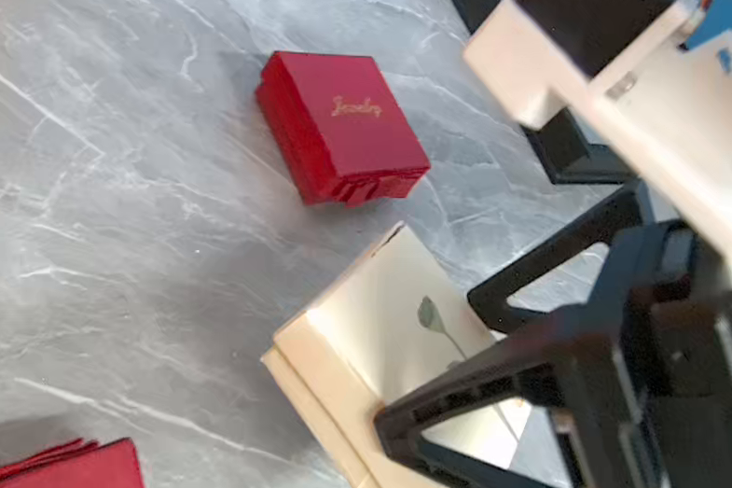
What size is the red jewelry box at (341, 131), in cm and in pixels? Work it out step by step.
Actual size ≈ 9.3 cm
Endpoints: (302, 53), (374, 196)
Apparent size = √((374 − 302)² + (196 − 53)²) = 160 px
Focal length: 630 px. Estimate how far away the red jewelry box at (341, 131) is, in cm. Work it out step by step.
Depth = focal length × actual size ÷ apparent size = 630 × 9.3 ÷ 160 = 36.6 cm
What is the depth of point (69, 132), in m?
0.309
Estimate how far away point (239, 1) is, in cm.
43.7
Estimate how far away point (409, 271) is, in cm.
25.4
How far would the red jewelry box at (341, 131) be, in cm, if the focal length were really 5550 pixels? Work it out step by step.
Depth = focal length × actual size ÷ apparent size = 5550 × 9.3 ÷ 160 = 322.6 cm
